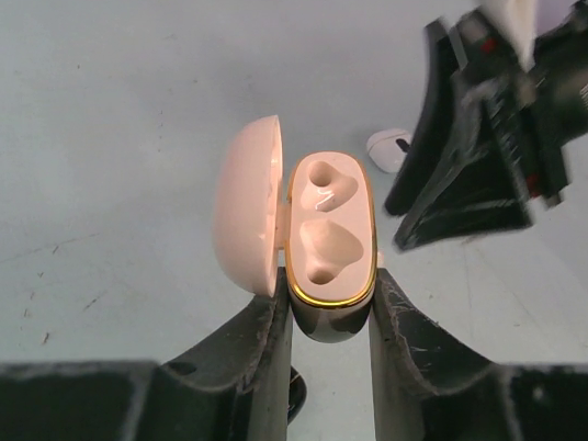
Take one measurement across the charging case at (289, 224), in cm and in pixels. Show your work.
True span ≈ 4.2 cm
Opposite edges: (218, 186), (375, 270)
Apparent span = sqrt((375 - 218)^2 + (270 - 186)^2) = 178 px
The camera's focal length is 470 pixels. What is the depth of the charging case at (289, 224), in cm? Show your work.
Depth = focal length * true span / apparent span = 470 * 4.2 / 178 = 11.1 cm
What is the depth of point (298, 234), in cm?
11.7
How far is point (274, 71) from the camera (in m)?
0.49
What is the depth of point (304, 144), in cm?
43.9
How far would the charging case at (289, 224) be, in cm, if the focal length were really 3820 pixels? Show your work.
Depth = focal length * true span / apparent span = 3820 * 4.2 / 178 = 90.1 cm
